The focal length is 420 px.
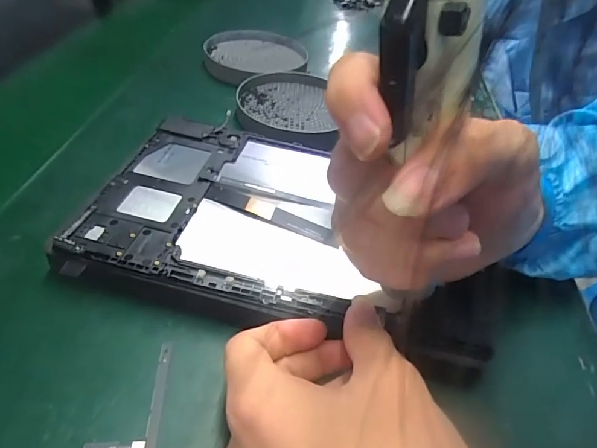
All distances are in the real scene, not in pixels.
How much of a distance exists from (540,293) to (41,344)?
0.303m

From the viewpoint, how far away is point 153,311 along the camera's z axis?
237 millimetres

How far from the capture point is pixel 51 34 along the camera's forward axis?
65.7cm

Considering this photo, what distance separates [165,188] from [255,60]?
0.258m

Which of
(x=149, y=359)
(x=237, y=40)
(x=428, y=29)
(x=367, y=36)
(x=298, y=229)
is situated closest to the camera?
(x=428, y=29)

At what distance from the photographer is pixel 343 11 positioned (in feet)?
2.150

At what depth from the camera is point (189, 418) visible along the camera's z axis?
0.199 metres

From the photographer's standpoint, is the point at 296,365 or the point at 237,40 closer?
the point at 296,365

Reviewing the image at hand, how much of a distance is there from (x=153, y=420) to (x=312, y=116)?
28.8 cm

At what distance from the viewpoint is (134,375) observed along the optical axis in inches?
8.34

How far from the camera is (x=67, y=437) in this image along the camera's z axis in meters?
0.189

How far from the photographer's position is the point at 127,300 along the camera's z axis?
0.786 feet

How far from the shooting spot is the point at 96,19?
712 mm

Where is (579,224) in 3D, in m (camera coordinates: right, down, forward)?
(0.163, 0.000, 0.240)

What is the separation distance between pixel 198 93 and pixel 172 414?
30.8cm

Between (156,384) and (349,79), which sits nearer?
(349,79)

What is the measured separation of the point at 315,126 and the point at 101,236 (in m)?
0.213

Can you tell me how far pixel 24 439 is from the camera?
0.185 metres

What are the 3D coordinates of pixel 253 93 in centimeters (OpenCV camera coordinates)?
(-4.4, -12.8, 41.4)

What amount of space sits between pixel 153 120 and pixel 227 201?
144 millimetres

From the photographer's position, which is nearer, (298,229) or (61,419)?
(61,419)

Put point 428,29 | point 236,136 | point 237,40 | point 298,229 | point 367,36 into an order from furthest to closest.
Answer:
1. point 367,36
2. point 237,40
3. point 236,136
4. point 298,229
5. point 428,29

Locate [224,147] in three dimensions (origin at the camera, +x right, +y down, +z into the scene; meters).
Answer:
(-0.055, -0.057, 0.315)
